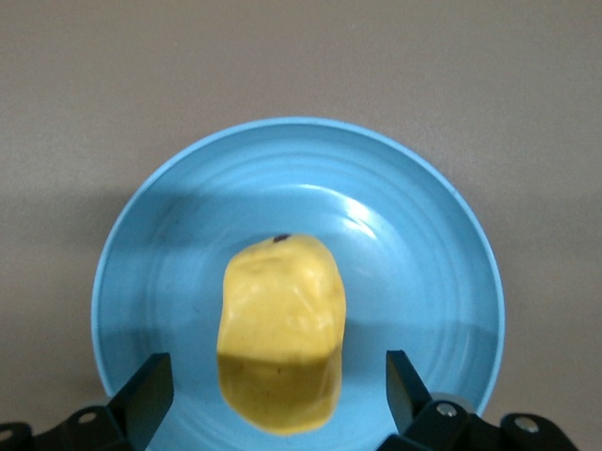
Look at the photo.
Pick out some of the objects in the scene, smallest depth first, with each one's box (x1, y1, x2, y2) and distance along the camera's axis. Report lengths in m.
yellow potato: [217, 235, 346, 435]; 0.146 m
blue plate: [92, 117, 504, 451]; 0.184 m

